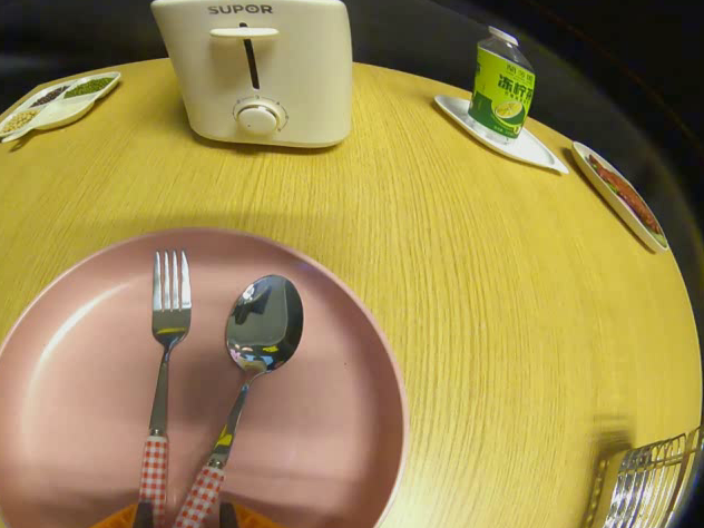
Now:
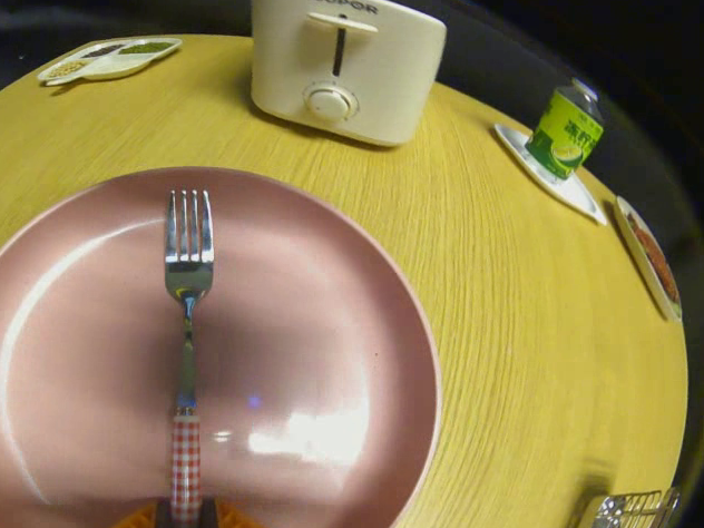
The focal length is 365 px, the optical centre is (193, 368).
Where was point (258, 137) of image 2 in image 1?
[204, 164]
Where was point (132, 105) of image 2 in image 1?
[83, 153]
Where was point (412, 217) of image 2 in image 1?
[363, 216]
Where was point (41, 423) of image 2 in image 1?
[63, 466]
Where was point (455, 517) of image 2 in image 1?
[456, 496]
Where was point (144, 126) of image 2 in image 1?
[98, 174]
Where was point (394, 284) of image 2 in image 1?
[346, 292]
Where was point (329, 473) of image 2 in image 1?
[320, 474]
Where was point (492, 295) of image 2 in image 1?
[457, 276]
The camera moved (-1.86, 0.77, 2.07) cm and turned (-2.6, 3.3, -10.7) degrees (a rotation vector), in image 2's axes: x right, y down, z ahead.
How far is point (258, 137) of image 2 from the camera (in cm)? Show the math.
In image 1: (204, 164)
Lens distortion: too large to triangulate
Estimated depth ≈ 21.2 cm
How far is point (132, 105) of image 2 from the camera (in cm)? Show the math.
In image 1: (83, 153)
Lens distortion: too large to triangulate
Estimated depth ≈ 24.3 cm
